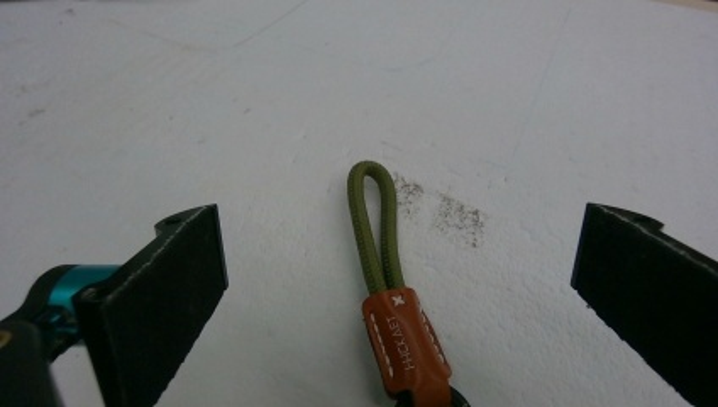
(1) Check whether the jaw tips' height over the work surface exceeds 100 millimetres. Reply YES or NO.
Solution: NO
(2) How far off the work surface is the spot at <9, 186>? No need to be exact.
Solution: approximately 0 millimetres
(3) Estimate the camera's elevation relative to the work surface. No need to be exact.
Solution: approximately 136 millimetres
